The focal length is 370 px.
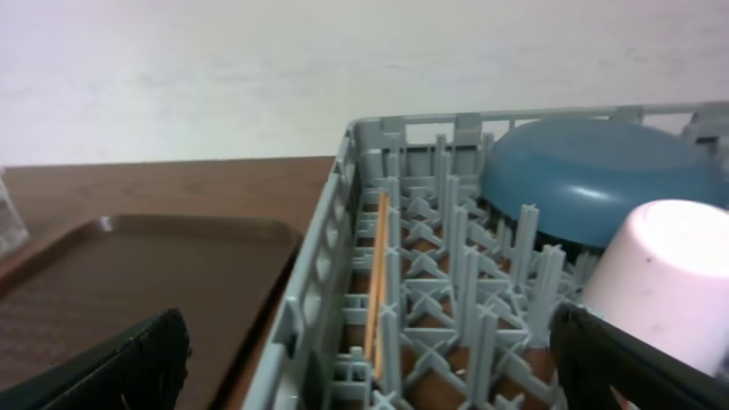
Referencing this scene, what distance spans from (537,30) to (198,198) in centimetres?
52.7

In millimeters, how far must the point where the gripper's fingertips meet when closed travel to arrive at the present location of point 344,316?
215

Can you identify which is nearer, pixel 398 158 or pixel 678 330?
pixel 678 330

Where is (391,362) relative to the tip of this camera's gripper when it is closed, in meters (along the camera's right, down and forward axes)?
(0.018, 0.060, 0.126)

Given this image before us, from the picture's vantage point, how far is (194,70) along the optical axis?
57.8 centimetres

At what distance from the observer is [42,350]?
31.1 cm

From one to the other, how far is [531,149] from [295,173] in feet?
1.18

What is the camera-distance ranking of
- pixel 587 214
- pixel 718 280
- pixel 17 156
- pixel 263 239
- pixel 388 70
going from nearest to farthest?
pixel 718 280, pixel 587 214, pixel 263 239, pixel 388 70, pixel 17 156

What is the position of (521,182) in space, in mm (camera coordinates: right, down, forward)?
(135, -17, 310)

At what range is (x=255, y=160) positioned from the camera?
2.092 ft

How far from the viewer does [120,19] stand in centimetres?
55.3

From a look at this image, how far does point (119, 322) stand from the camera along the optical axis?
33.1 cm

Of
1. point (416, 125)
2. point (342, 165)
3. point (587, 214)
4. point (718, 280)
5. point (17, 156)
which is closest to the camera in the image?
point (718, 280)

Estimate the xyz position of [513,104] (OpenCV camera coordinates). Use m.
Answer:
(0.227, -0.149, 0.551)

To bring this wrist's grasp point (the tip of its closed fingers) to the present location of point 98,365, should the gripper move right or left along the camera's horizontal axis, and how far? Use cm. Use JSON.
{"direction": "left", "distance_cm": 4.8}

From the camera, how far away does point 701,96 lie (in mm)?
518

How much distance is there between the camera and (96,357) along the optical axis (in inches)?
2.73

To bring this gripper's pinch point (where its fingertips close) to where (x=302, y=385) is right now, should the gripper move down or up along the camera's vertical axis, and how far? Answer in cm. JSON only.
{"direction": "down", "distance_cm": 6.6}

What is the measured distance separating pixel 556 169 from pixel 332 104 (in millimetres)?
372

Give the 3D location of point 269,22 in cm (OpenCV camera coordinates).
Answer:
(-13.3, -26.2, 53.2)

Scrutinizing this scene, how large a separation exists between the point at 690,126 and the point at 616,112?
0.09m

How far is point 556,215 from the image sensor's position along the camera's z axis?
0.942ft

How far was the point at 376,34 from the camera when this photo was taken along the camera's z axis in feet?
1.72

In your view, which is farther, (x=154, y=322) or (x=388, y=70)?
(x=388, y=70)

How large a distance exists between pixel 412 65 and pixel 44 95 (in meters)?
0.62

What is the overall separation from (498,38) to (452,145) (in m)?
0.17

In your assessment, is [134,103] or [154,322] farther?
[134,103]
